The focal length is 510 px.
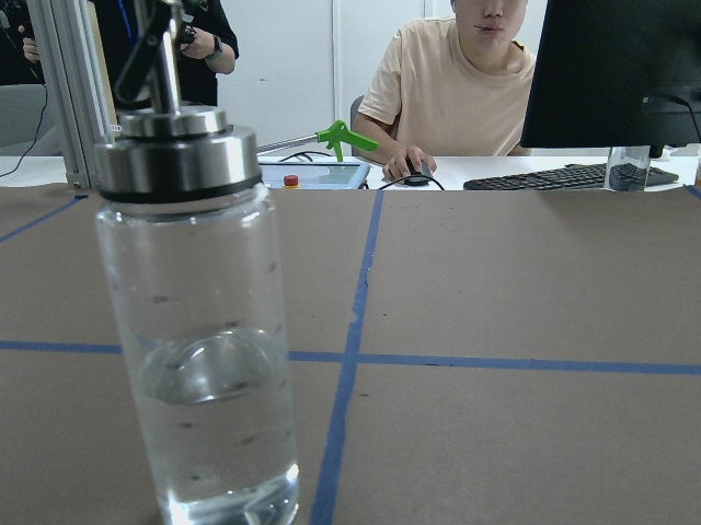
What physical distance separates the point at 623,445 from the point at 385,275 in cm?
23.6

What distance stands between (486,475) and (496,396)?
6.2 cm

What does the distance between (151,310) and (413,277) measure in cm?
30.5

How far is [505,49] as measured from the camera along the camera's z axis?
125.0 cm

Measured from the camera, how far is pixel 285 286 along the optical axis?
0.433 meters

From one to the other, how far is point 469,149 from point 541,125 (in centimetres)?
61.2

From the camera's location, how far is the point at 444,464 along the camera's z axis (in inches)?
9.89

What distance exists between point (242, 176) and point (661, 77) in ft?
2.593

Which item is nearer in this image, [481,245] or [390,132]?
[481,245]

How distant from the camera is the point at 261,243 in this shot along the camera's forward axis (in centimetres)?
17.0

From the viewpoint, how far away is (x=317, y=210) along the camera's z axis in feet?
2.037

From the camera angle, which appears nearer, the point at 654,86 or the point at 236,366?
the point at 236,366

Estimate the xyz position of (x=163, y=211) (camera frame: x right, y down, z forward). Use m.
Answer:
(-0.057, -0.015, 0.152)

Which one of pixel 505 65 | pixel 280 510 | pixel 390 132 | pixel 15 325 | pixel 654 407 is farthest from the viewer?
pixel 390 132

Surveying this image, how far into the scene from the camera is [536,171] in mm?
1179

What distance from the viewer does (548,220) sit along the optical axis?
1.898ft

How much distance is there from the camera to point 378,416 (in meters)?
0.283

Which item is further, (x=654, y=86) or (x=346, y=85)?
(x=346, y=85)

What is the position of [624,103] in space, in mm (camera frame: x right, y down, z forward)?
(405, -234, 750)

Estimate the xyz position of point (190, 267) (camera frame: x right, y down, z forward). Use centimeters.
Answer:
(-5.1, 0.2, 15.9)

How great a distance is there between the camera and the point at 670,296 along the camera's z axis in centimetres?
40.7

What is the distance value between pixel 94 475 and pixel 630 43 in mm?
804

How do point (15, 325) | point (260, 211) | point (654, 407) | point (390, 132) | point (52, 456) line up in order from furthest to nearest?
1. point (390, 132)
2. point (15, 325)
3. point (654, 407)
4. point (52, 456)
5. point (260, 211)
